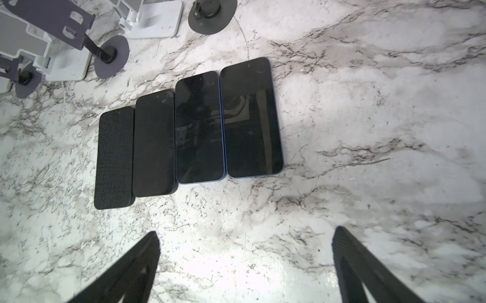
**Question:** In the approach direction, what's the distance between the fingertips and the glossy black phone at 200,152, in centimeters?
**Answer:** 13.9

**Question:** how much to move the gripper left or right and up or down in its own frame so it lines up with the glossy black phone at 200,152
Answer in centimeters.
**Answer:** left: 4.6, down: 2.2

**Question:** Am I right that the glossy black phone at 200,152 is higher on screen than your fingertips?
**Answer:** yes

